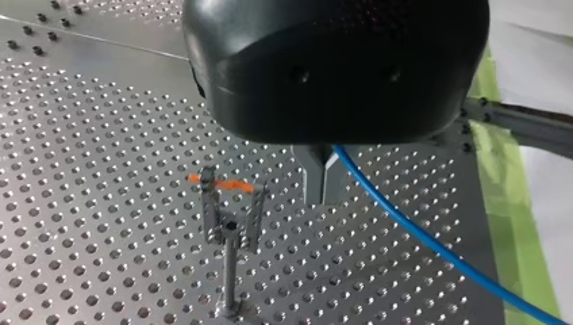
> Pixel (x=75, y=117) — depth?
0.419 m
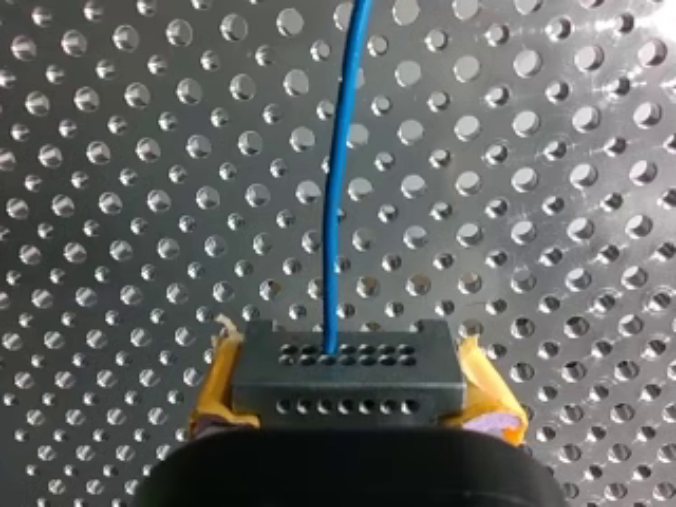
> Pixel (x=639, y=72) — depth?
0.216 m
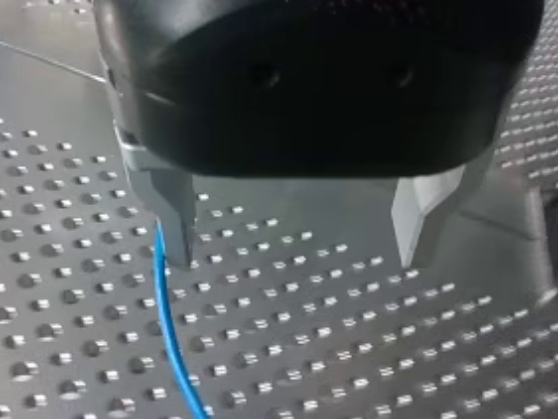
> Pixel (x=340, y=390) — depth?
0.262 m
